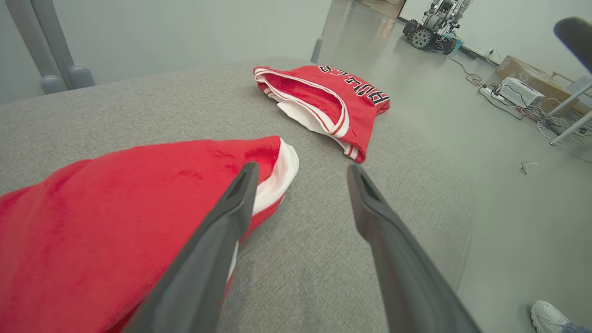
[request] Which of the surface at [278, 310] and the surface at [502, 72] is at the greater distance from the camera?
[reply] the surface at [502, 72]
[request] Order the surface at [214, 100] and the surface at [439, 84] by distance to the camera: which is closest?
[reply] the surface at [214, 100]
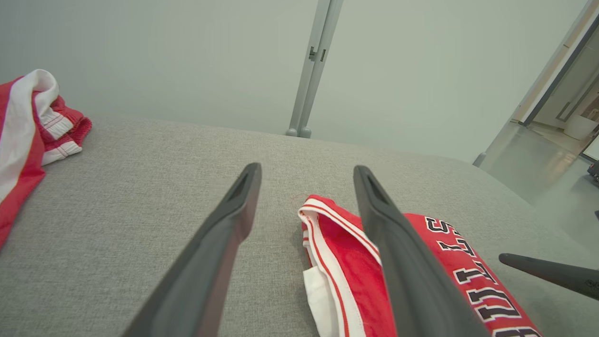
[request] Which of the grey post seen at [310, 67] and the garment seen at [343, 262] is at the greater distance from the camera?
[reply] the grey post
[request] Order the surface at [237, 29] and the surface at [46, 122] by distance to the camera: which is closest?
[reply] the surface at [46, 122]
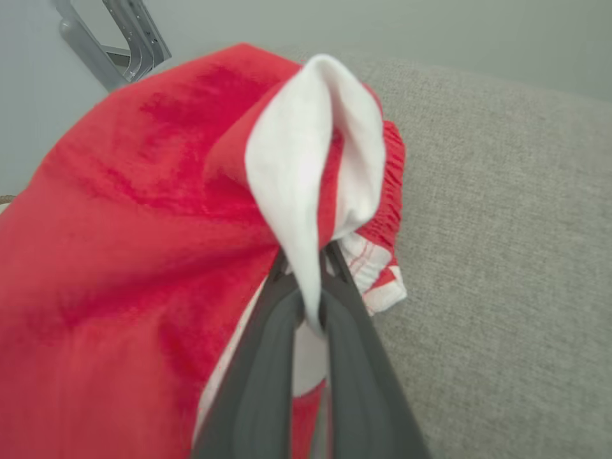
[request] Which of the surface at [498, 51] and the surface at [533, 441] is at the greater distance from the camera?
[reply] the surface at [498, 51]
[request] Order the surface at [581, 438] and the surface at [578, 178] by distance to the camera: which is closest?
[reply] the surface at [581, 438]
